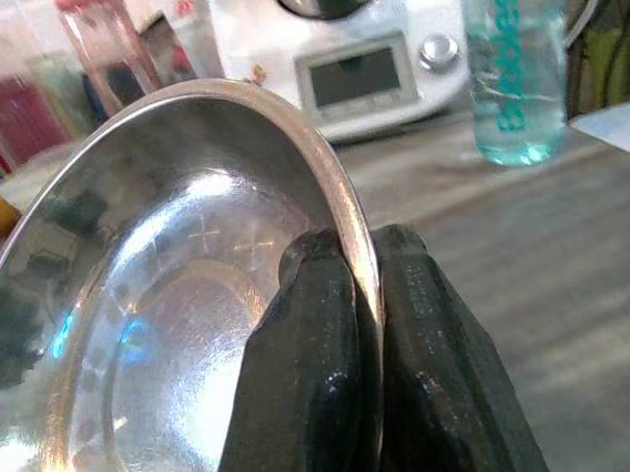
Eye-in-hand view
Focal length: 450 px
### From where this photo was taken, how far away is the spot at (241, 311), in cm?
About 14 centimeters from the camera.

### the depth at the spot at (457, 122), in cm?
The spot at (457, 122) sits about 46 centimeters away.

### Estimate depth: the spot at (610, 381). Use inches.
Roughly 7 inches.

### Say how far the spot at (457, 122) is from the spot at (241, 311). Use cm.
Somewhere around 39 centimeters.

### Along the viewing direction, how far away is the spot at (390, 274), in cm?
Its depth is about 7 centimeters.

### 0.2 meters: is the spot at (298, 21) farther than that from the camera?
yes

